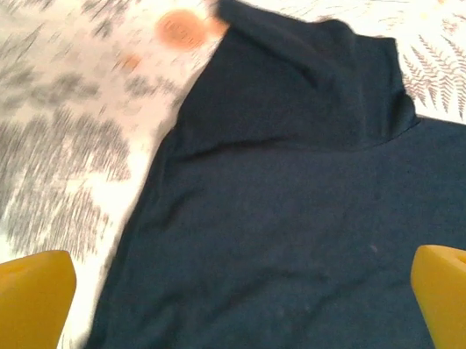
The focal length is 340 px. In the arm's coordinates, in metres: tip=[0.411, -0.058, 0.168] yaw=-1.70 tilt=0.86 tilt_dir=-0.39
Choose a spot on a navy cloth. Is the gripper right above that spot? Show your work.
Navy cloth: at (298, 186)
Spot straight below the gripper: (179, 268)
Error right in the picture ~ 0.090 m
Error up in the picture ~ 0.059 m
Picture right, in the arm's axes = (cos(yaw), sin(yaw)) = (cos(-1.70), sin(-1.70)) = (-0.129, -0.992)
Picture up, in the arm's axes = (-sin(yaw), cos(yaw)) = (0.992, -0.129)
Move = error right * picture right + error up * picture up = 0.090 * (-0.129, -0.992) + 0.059 * (0.992, -0.129) = (0.047, -0.097) m
Goal = tip + move = (0.411, -0.058) + (0.047, -0.097) = (0.458, -0.155) m
Length of the move = sqrt(0.047**2 + (-0.097)**2) = 0.108 m
Lined up (within 0.02 m)? 0.108 >= 0.02, so no
